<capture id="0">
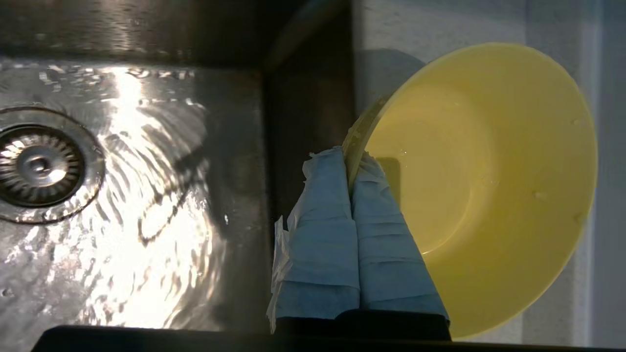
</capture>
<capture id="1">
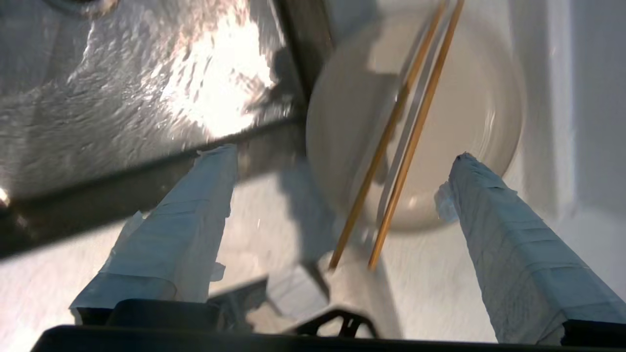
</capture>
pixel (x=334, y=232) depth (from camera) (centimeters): 32
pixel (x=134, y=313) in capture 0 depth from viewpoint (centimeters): 40
